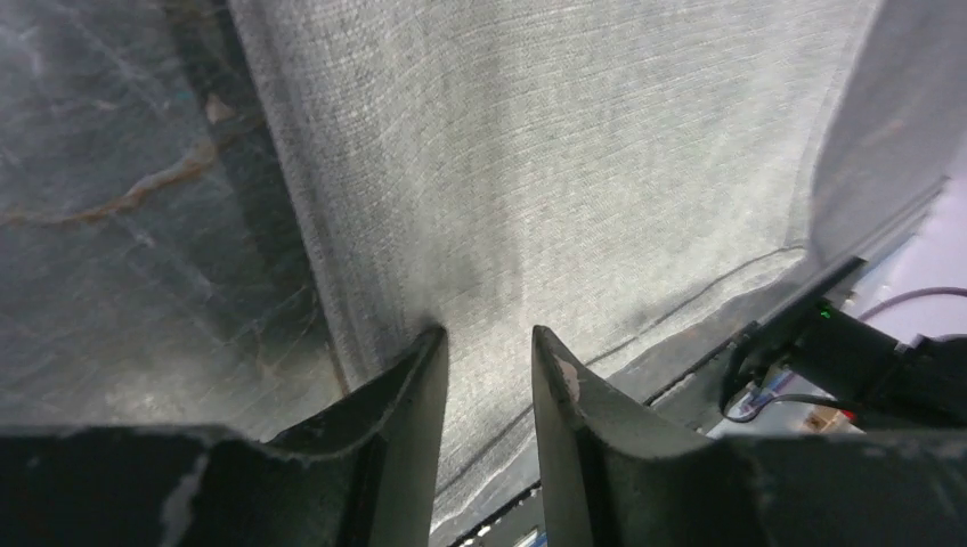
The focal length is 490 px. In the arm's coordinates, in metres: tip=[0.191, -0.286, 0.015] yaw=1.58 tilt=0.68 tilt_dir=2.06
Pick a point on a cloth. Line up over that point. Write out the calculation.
Cloth: pixel (549, 153)
Spot straight below the gripper: (467, 320)
Offset right in the picture ≈ 0.028 m
Offset up in the picture ≈ 0.049 m
Picture right, in the arm's axes = (cos(yaw), sin(yaw)) = (cos(1.58), sin(1.58)) = (-0.009, 1.000)
Picture up, in the arm's axes = (-sin(yaw), cos(yaw)) = (-1.000, -0.009)
Move = offset right · picture right + offset up · picture up = 0.028 · (-0.009, 1.000) + 0.049 · (-1.000, -0.009) = (-0.049, 0.028) m
Goal = tip + move = (0.191, -0.286) + (-0.049, 0.028) = (0.142, -0.258) m
Length of the move = √((-0.049)² + 0.028²) = 0.056 m
Lined up to begin with (within 0.02 m)? 0.056 ≥ 0.02, so no
